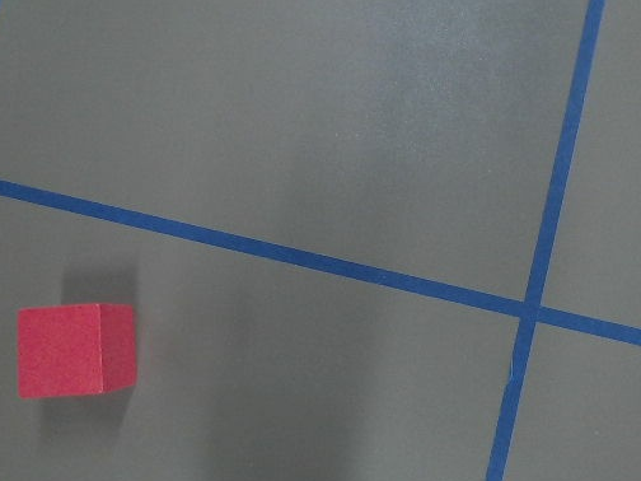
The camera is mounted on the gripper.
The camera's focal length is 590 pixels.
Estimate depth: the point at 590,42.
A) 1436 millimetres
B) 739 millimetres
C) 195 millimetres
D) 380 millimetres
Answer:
D) 380 millimetres
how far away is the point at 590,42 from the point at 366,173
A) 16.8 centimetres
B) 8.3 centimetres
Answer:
A) 16.8 centimetres
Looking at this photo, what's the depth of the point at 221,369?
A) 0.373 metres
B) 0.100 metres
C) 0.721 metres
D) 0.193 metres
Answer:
A) 0.373 metres
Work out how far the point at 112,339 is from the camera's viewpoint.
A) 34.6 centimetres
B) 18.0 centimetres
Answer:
A) 34.6 centimetres
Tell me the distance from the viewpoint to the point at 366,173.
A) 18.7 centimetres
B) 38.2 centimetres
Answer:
B) 38.2 centimetres
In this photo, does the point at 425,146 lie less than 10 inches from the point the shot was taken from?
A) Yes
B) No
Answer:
B) No
